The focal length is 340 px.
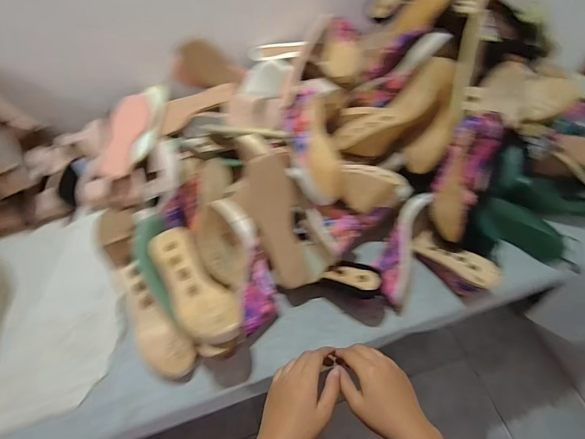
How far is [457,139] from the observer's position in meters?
0.577

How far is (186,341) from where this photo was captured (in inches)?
22.65

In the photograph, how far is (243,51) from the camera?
0.853 meters

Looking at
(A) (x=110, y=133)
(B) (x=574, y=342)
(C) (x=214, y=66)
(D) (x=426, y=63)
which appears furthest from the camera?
(B) (x=574, y=342)

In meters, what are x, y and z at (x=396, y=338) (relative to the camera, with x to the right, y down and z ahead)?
(0.190, 0.216, 0.616)

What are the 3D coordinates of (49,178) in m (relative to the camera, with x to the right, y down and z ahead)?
(-0.488, -0.082, 0.697)

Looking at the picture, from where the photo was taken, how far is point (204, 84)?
83.6cm

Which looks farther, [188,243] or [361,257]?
[361,257]

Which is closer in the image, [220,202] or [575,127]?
[220,202]

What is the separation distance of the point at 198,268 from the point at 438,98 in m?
0.529

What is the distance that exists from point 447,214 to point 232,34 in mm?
659

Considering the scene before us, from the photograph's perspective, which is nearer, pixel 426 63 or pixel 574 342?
pixel 426 63

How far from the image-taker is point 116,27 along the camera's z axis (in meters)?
0.769

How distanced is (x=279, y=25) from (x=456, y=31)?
0.420 m

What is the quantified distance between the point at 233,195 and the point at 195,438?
40.07 inches

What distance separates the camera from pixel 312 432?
0.361 m

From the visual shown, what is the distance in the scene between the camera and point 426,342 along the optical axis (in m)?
1.253

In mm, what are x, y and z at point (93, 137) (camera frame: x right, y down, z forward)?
(-440, -182, 765)

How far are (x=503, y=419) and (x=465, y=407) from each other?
11.9 cm

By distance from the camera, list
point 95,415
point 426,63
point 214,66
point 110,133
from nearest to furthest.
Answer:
1. point 95,415
2. point 426,63
3. point 110,133
4. point 214,66

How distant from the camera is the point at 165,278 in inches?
22.43

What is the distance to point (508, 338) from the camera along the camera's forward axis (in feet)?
4.137

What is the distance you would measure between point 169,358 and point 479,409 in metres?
1.108
